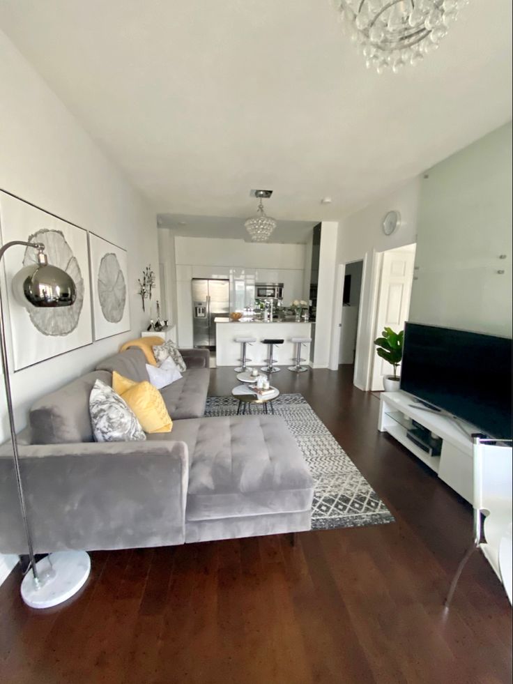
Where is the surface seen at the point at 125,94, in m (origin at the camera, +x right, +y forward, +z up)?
(-0.86, 1.82, 1.61)

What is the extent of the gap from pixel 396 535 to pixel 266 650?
0.95 meters

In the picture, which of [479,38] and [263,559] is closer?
[479,38]

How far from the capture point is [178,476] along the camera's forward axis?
1.29 metres

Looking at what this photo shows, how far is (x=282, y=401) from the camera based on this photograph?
3.57m

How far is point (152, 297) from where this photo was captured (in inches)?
170

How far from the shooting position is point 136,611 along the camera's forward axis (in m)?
1.22

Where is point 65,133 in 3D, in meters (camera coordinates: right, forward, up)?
(-1.34, 1.96, 1.46)

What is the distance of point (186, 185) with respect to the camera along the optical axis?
3338 millimetres

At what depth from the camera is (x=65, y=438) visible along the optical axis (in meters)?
1.41

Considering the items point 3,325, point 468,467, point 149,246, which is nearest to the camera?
point 468,467

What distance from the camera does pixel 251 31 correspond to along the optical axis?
136 centimetres

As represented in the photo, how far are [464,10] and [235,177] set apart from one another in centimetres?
223

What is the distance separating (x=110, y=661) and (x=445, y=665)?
126cm

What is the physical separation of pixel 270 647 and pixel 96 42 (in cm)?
292

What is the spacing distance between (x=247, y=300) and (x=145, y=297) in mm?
3419

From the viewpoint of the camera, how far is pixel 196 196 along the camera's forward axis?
372 centimetres

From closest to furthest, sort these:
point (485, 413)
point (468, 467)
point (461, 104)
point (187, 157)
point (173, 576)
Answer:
point (485, 413) < point (468, 467) < point (461, 104) < point (173, 576) < point (187, 157)

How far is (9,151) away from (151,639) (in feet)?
7.84

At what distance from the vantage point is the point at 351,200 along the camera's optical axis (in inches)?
146

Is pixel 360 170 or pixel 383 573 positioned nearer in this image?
pixel 383 573

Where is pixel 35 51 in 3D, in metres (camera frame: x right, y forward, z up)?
(-1.20, 1.51, 1.57)
